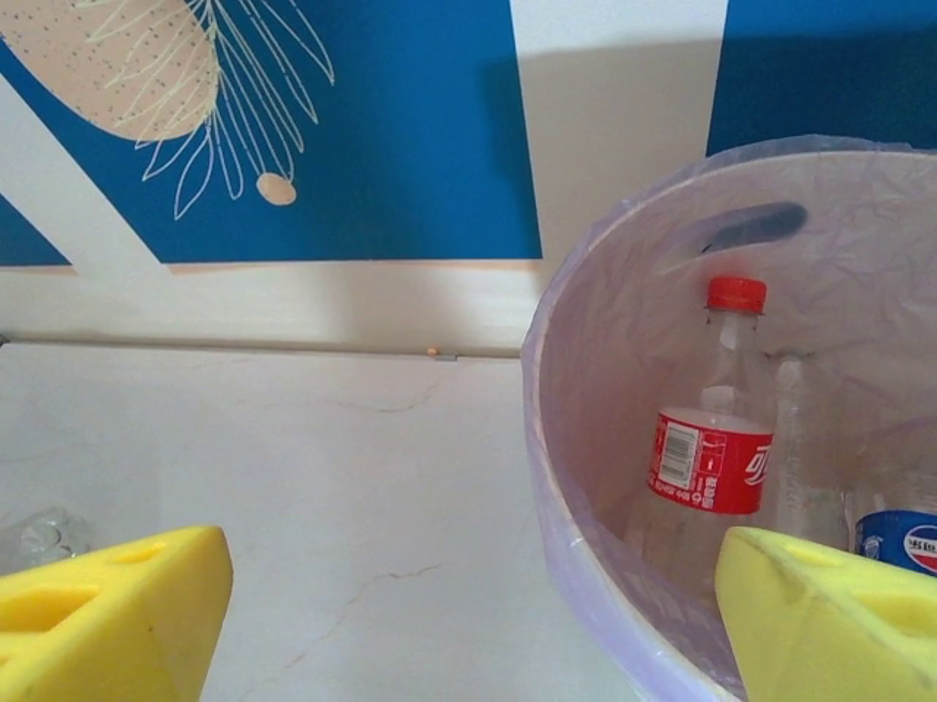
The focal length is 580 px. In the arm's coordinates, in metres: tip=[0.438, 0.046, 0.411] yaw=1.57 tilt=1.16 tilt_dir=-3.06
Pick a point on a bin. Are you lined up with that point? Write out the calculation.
Bin: at (824, 218)
Where the gripper would land if lowered straight down: below the image
Offset right in the image ≈ 0.166 m
Offset up in the image ≈ 0.212 m
Image right, in the arm's axes = (cos(yaw), sin(yaw)) = (cos(1.57), sin(1.57)) = (0.001, 1.000)
Image up, in the arm's axes = (-sin(yaw), cos(yaw)) = (-1.000, 0.001)
Move = offset right × image right + offset up × image up = 0.166 × (0.001, 1.000) + 0.212 × (-1.000, 0.001) = (-0.212, 0.166) m
New position = tip + move = (0.438, 0.046) + (-0.212, 0.166) = (0.226, 0.212) m
Length of the move = √((-0.212)² + 0.166²) = 0.269 m
Lined up (within 0.02 m)? 0.269 ≥ 0.02, so no
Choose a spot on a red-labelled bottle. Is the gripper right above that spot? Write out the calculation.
Red-labelled bottle: at (700, 490)
Where the gripper would land if lowered straight down: below the image
Offset right in the image ≈ 0.088 m
Offset up in the image ≈ 0.105 m
Image right, in the arm's axes = (cos(yaw), sin(yaw)) = (cos(1.57), sin(1.57)) = (0.001, 1.000)
Image up, in the arm's axes = (-sin(yaw), cos(yaw)) = (-1.000, 0.001)
Move = offset right × image right + offset up × image up = 0.088 × (0.001, 1.000) + 0.105 × (-1.000, 0.001) = (-0.105, 0.088) m
New position = tip + move = (0.438, 0.046) + (-0.105, 0.088) = (0.333, 0.134) m
Length of the move = √((-0.105)² + 0.088²) = 0.137 m
Lined up (within 0.02 m)? 0.137 ≥ 0.02, so no
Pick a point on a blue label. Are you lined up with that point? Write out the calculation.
Blue label: at (899, 537)
Where the gripper would land if lowered straight down: below the image
Offset right in the image ≈ 0.190 m
Offset up in the image ≈ 0.084 m
Image right, in the arm's axes = (cos(yaw), sin(yaw)) = (cos(1.57), sin(1.57)) = (0.001, 1.000)
Image up, in the arm's axes = (-sin(yaw), cos(yaw)) = (-1.000, 0.001)
Move = offset right × image right + offset up × image up = 0.190 × (0.001, 1.000) + 0.084 × (-1.000, 0.001) = (-0.084, 0.190) m
New position = tip + move = (0.438, 0.046) + (-0.084, 0.190) = (0.354, 0.236) m
Length of the move = √((-0.084)² + 0.190²) = 0.208 m
Lined up (within 0.02 m)? 0.208 ≥ 0.02, so no
